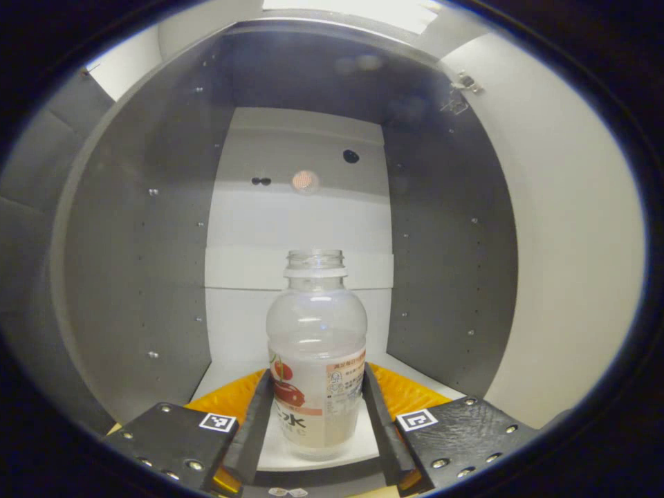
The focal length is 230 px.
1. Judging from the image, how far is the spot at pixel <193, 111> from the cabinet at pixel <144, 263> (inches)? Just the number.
9.4
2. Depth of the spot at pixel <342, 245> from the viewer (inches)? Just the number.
18.1
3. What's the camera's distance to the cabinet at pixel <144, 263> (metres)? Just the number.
0.155
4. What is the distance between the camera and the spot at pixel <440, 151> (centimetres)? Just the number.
32.0
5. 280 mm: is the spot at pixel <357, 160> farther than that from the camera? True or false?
true
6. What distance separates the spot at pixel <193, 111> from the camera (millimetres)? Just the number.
201
